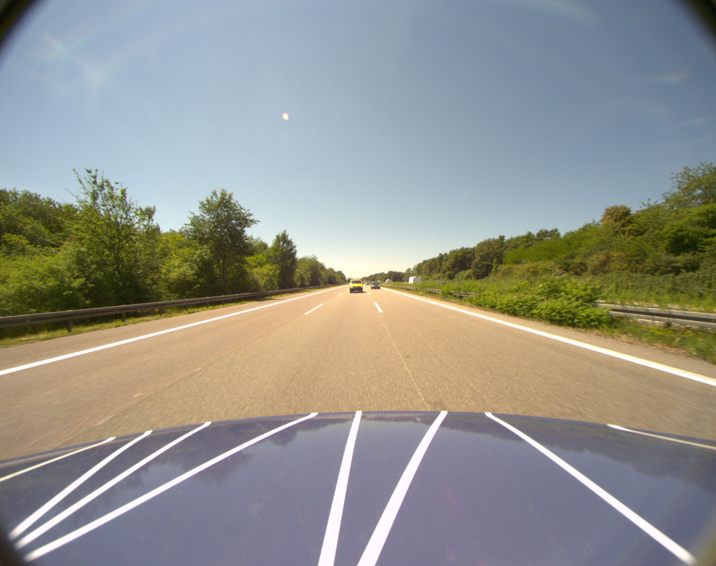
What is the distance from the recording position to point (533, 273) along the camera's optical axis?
44.7 m

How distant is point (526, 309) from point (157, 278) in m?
21.9

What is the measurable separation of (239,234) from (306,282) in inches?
1466

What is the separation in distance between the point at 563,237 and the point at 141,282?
224 feet

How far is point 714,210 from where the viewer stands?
22.9m

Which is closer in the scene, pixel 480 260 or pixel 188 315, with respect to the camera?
pixel 188 315

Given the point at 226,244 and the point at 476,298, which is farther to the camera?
the point at 226,244

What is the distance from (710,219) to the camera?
23199 millimetres

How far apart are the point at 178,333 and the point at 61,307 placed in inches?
273

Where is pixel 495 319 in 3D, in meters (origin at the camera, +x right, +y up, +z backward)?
(5.62, -1.36, -10.36)

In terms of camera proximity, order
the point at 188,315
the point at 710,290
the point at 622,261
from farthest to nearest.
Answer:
the point at 622,261
the point at 710,290
the point at 188,315

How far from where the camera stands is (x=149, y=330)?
9595 millimetres

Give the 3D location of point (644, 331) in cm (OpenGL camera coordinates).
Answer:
(874, -140, -772)

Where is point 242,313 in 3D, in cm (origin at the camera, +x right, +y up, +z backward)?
(-664, -157, -1432)

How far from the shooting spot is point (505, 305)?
35.5 feet

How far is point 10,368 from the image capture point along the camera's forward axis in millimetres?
5436

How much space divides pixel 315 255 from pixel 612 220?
61774 millimetres

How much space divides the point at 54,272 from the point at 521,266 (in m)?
60.7

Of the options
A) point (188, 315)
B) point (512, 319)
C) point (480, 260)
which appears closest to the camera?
point (512, 319)

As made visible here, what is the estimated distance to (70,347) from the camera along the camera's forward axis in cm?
721

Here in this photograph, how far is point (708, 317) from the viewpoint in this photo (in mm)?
5457

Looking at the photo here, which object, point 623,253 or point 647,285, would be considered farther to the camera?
point 623,253

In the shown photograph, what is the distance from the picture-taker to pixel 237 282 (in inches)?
1121
